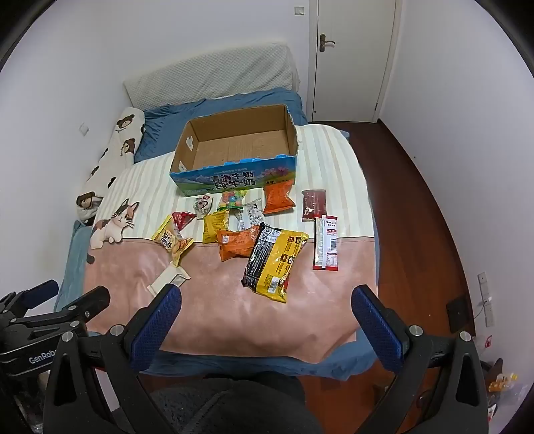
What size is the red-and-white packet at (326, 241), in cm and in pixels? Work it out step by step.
Actual size ≈ 12.8 cm
Edges: (325, 269), (327, 215)
Size in the image = √((327 - 325)² + (269 - 215)²) = 54 px
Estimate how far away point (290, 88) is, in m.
1.583
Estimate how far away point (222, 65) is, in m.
1.337
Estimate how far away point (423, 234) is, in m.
1.288
